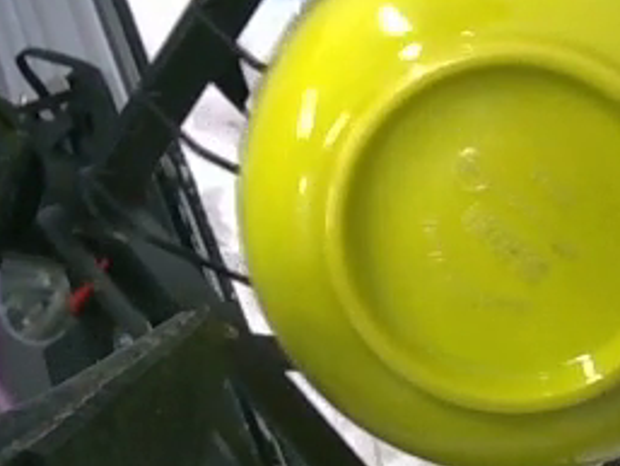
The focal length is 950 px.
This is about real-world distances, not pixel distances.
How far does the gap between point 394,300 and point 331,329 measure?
0.043ft

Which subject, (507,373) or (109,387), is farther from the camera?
(507,373)

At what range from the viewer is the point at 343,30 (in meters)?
0.15

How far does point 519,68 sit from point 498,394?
0.164ft

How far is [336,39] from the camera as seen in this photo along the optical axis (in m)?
0.15

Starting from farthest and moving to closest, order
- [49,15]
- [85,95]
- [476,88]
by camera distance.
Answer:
[49,15] → [85,95] → [476,88]

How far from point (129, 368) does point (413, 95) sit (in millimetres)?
55

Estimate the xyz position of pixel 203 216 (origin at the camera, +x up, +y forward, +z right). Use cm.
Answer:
(1.0, 56.7, -5.9)

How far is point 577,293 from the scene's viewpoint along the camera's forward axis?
141 mm

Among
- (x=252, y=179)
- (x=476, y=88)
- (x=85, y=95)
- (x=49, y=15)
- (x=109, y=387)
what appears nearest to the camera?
(x=109, y=387)

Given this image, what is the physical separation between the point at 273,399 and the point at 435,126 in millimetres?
86

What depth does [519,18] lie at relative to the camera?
138mm

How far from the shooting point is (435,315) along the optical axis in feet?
0.48

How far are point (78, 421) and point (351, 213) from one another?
5.4 centimetres

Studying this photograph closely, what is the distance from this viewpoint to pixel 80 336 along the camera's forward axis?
608 millimetres

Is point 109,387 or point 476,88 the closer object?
point 109,387

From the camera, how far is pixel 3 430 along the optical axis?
105 mm

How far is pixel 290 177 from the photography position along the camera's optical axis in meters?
0.15

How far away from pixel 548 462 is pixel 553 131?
5.8 centimetres

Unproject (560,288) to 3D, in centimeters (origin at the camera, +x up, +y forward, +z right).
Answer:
(-0.9, 14.1, 3.8)

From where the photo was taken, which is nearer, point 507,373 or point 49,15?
point 507,373

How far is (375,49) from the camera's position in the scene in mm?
144

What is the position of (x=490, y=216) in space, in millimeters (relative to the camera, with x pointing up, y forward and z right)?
(3, 142, 27)
